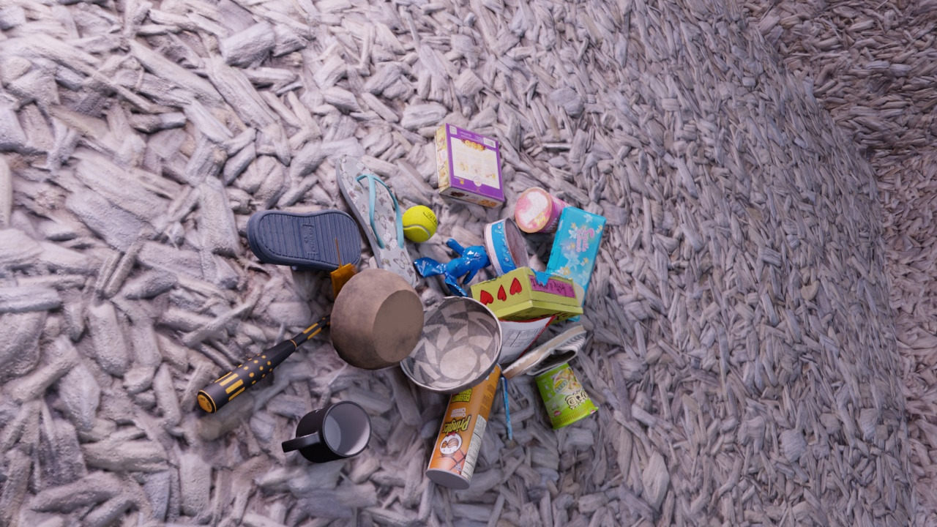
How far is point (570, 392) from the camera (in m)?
1.25
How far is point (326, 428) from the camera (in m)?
0.92
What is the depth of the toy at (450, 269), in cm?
125.7
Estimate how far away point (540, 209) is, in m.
1.40
